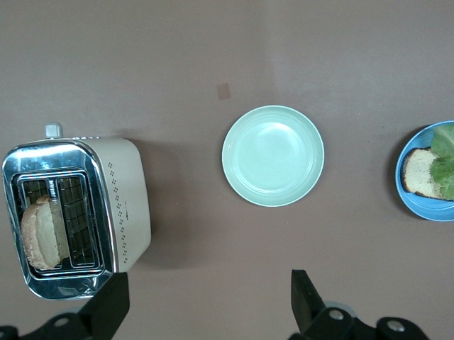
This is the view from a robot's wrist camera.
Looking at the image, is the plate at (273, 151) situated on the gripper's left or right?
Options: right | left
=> right
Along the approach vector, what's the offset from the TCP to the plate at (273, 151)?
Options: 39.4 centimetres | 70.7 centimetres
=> 39.4 centimetres
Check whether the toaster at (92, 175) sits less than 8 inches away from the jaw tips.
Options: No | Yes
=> No
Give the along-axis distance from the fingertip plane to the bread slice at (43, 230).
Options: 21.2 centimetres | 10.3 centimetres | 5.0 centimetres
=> 21.2 centimetres
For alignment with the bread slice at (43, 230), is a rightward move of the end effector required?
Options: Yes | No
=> No
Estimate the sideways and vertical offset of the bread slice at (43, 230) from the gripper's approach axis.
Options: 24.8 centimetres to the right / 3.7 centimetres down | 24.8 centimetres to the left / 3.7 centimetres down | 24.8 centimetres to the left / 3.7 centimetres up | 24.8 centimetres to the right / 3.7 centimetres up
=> 24.8 centimetres to the left / 3.7 centimetres down
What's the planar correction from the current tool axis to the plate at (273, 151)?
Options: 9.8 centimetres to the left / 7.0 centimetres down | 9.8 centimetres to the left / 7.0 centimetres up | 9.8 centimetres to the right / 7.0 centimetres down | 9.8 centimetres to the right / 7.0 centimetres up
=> 9.8 centimetres to the right / 7.0 centimetres up
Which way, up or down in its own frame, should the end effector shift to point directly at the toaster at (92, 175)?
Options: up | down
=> up
